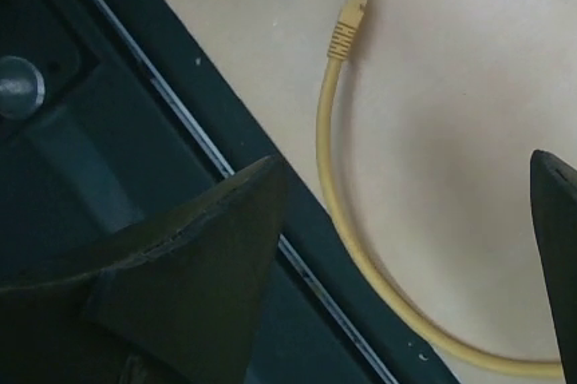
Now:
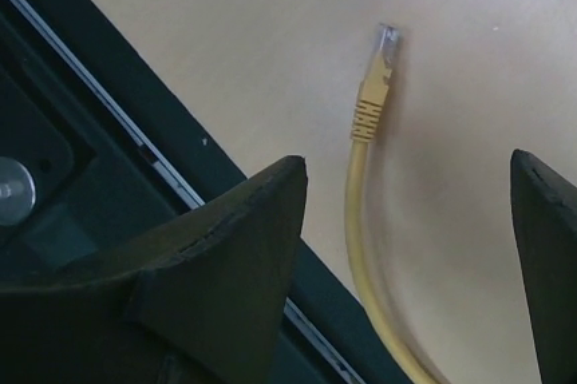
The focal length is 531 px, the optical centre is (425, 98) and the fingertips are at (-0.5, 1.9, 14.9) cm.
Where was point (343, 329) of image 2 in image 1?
[308, 237]
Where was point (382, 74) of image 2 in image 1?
[358, 2]
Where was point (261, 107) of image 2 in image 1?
[252, 29]
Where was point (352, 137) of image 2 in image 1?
[329, 53]
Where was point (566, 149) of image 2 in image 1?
[513, 81]
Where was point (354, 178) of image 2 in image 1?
[327, 92]
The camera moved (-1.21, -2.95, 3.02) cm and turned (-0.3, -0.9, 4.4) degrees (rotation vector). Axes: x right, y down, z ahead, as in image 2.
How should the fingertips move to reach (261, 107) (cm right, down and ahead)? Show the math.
Same point in image 1: (252, 29)
Lens distortion: small
Corrected for the turn = (252, 29) rotated by (0.3, 0.9, -4.4) degrees = (256, 40)
Disparity in y = 40 - 107 = -67 px
Pixels from centre = 40 - 98 = -58 px
Depth = (focal length * move down - pixels from centre * move ahead) / disparity = (531 * (-2.95) - (-58) * 3.02) / (-67) = (-1566.45 - (-175.16)) / (-67) = -1391.29 / (-67) = 20.8 cm
Right of the camera = (x - centre x) * depth / focal length = (261 - 425) * 20.8 / 531 = -6.4 cm
Down from the camera = (y - centre y) * depth / focal length = (107 - 98) * 20.8 / 531 = 0.4 cm
Offset = (right, down, depth) - fingertips = (-6.4, 0.4, 20.8) - (-0.5, 1.9, 14.9) = (-5.9, -1.5, 5.9) cm
Would closing now pinch that exact spot? no
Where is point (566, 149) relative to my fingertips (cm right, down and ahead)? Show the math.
Same point in image 1: (513, 81)
Lens distortion: small
Corrected for the turn = (513, 81) rotated by (0.3, 0.9, -4.4) degrees = (520, 71)
Disparity in y = 71 - 149 = -78 px
Pixels from centre = 71 - 98 = -27 px
Depth = (focal length * move down - pixels from centre * move ahead) / disparity = (531 * (-2.95) - (-27) * 3.02) / (-78) = (-1566.45 - (-81.54)) / (-78) = -1484.91 / (-78) = 19.0 cm
Right of the camera = (x - centre x) * depth / focal length = (566 - 425) * 19.0 / 531 = 5.0 cm
Down from the camera = (y - centre y) * depth / focal length = (149 - 98) * 19.0 / 531 = 1.8 cm
Offset = (right, down, depth) - fingertips = (5.0, 1.8, 19.0) - (-0.5, 1.9, 14.9) = (5.5, -0.1, 4.1) cm
Would closing now pinch that exact spot? no
